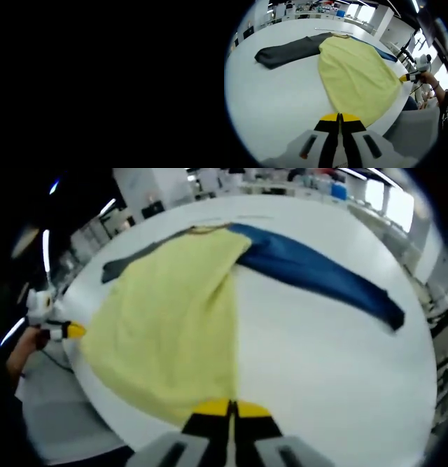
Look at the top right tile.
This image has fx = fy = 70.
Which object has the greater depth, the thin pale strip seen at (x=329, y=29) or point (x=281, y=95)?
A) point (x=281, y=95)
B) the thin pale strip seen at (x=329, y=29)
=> B
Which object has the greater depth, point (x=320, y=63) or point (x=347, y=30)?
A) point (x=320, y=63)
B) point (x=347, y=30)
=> B
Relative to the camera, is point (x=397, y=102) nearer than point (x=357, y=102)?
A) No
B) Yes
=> A
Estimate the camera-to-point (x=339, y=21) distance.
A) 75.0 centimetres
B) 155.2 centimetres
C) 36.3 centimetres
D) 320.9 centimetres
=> A
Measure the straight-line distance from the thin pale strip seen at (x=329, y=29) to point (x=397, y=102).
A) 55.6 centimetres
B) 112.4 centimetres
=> A
